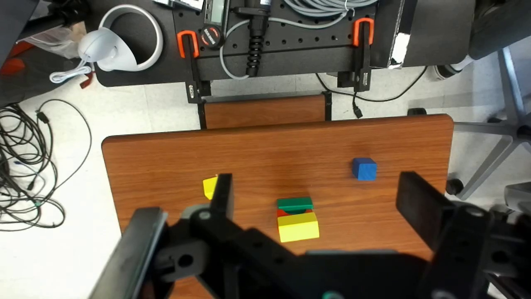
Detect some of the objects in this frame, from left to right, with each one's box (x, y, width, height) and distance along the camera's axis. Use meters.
- black cable: [0, 99, 92, 132], 1.341 m
- plastic bag: [24, 1, 60, 58], 0.992 m
- white ring lamp: [97, 4, 66, 67], 0.491 m
- green block: [277, 197, 36, 16], 0.531 m
- yellow block: [278, 212, 41, 31], 0.480 m
- blue cube: [352, 158, 25, 23], 0.499 m
- office chair: [446, 47, 85, 153], 1.068 m

